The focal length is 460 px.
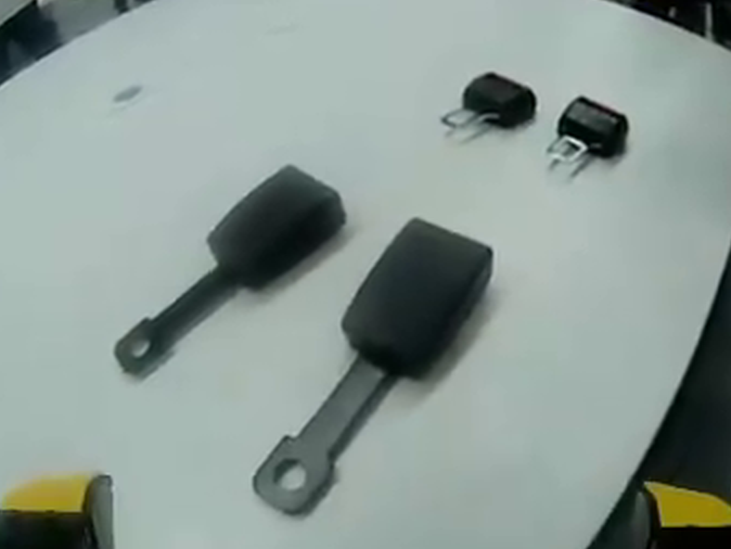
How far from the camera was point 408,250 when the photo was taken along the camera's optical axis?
230 mm

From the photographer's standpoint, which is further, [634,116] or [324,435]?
[634,116]

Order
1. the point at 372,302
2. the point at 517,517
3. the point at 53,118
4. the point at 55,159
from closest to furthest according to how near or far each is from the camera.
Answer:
the point at 517,517 < the point at 372,302 < the point at 55,159 < the point at 53,118

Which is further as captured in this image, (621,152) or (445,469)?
(621,152)

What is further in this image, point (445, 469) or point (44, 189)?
point (44, 189)

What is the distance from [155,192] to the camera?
325mm

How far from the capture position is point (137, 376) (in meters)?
0.223

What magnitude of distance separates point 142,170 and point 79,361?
0.596ft

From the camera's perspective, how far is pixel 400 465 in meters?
0.188

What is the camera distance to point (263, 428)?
20.3 centimetres

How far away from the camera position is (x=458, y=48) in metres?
0.449

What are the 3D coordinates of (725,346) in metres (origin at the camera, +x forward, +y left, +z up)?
(0.216, -0.220, -0.045)

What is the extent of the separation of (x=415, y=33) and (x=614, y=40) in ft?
0.875

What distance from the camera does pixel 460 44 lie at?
0.457 m

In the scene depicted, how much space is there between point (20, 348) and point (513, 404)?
29.3cm

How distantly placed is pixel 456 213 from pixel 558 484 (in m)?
0.173

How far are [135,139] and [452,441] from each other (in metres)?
0.372

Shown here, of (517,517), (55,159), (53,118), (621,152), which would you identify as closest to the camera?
(517,517)

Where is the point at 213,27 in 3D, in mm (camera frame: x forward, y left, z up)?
(579, 224, 362)

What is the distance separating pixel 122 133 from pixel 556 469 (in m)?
0.445

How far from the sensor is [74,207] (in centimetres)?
32.0

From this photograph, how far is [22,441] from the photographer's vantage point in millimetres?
194

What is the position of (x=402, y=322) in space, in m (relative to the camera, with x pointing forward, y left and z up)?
(0.210, -0.017, -0.022)
